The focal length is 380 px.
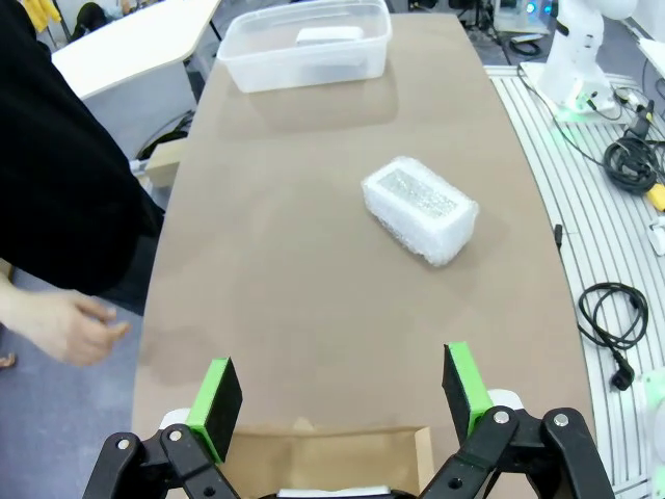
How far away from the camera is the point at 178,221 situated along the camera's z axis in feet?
1.892

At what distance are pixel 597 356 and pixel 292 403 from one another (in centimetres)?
49.6

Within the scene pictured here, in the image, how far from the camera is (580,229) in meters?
0.622

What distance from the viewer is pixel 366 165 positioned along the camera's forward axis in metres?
0.576

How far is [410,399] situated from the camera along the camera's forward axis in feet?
1.343

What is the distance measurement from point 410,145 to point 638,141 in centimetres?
60.8

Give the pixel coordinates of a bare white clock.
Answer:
[329, 34]

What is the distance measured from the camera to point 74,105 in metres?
0.489

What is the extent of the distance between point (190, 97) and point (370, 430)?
2417mm

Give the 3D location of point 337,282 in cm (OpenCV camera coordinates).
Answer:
(0.2, 3.5, 49.2)

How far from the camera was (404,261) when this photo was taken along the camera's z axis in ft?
1.618

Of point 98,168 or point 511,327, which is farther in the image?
point 98,168

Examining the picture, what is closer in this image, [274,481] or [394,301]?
[274,481]

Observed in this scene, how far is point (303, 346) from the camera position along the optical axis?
1.498 ft

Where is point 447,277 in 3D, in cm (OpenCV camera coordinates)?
(14.4, 2.8, 47.5)

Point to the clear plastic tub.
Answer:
(261, 71)

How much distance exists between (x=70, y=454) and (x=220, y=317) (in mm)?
1585

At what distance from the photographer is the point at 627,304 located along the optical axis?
0.539 m

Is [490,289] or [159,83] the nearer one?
[490,289]
